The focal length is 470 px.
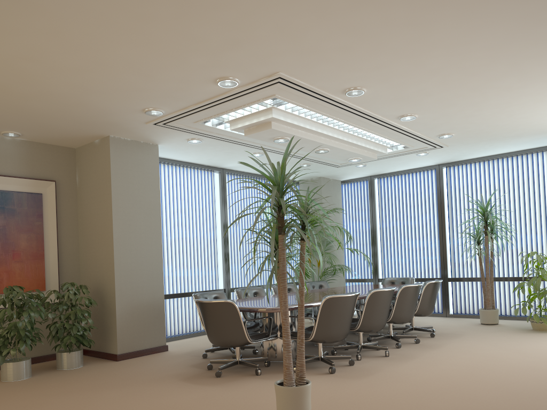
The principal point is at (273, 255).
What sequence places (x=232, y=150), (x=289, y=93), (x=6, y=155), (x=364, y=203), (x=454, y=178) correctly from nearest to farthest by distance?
1. (x=289, y=93)
2. (x=6, y=155)
3. (x=232, y=150)
4. (x=454, y=178)
5. (x=364, y=203)

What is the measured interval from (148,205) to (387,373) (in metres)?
4.01

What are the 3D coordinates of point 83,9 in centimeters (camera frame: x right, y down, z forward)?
(-132, -170, 327)

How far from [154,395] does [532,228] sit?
23.6ft

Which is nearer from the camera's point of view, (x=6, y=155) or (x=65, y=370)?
(x=65, y=370)

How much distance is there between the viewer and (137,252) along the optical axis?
21.7 ft

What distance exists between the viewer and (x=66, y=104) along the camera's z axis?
16.8 feet

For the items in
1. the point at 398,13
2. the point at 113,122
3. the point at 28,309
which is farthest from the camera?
the point at 113,122

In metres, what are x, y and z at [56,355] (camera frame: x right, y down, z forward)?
(-2.75, 1.27, 5.96)

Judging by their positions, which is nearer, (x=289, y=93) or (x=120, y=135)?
(x=289, y=93)

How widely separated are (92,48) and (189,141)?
2934 mm

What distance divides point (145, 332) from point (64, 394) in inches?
77.6

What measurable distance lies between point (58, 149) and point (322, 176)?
540 cm

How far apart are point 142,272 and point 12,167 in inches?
86.5

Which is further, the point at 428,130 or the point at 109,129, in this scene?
the point at 428,130

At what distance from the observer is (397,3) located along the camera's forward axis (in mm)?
3363

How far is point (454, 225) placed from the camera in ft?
30.5

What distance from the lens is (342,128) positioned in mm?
6618

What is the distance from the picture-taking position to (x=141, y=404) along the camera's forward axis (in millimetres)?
4239

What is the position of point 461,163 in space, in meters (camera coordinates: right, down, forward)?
(3.62, -1.77, 9.09)

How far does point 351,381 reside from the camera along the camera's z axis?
4.72 m

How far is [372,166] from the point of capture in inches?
365

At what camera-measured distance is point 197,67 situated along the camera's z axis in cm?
430
